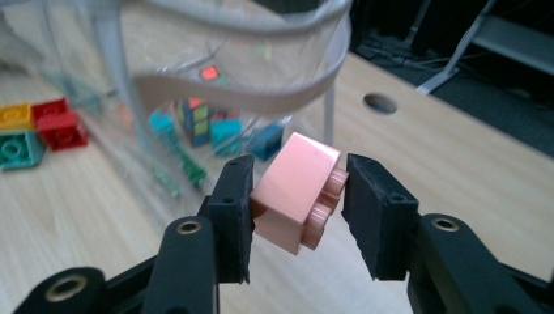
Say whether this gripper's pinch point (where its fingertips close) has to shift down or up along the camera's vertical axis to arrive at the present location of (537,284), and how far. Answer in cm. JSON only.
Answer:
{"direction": "down", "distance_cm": 1.8}

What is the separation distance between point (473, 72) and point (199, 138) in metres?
2.141

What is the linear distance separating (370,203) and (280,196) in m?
0.025

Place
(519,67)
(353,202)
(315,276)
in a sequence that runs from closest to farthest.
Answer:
(353,202) < (315,276) < (519,67)

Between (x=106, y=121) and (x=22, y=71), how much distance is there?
0.515 feet

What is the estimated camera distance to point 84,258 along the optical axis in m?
0.223

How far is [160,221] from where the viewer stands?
0.251 metres

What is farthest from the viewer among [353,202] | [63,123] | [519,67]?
[519,67]

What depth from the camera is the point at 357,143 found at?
34.7cm

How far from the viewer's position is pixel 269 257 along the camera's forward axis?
241 millimetres

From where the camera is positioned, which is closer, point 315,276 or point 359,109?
point 315,276

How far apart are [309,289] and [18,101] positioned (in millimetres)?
383

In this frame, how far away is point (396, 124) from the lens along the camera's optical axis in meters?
0.382

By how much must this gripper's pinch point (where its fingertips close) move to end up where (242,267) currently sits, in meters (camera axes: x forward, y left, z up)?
(-0.038, 0.018, -0.020)

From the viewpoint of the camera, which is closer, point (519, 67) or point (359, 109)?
point (359, 109)

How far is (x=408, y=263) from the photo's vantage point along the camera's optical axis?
72 millimetres

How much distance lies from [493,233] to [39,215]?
0.424m

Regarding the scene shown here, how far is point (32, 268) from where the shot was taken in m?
0.214

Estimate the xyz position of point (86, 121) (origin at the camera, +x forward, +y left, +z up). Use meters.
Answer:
(0.320, 0.215, 0.042)

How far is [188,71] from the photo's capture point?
1.326 feet

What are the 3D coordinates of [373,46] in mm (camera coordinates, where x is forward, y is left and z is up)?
(1992, -683, 785)

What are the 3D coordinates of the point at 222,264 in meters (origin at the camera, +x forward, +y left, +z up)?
(0.074, 0.014, -0.028)

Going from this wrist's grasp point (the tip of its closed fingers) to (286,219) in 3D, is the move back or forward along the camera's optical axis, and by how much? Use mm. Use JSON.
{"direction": "back", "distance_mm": 31}

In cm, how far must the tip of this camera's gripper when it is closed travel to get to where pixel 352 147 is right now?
24.5

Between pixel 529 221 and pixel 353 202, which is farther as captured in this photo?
pixel 529 221

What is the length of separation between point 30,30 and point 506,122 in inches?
78.63

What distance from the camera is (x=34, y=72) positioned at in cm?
36.7
